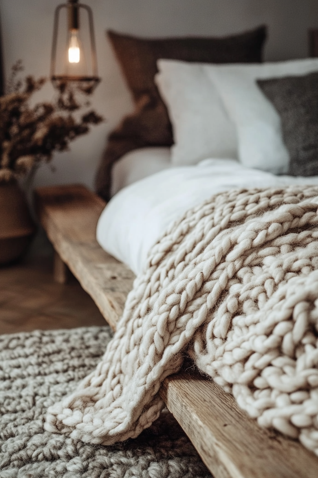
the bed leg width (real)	0.05 m
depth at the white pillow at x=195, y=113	2.32 m
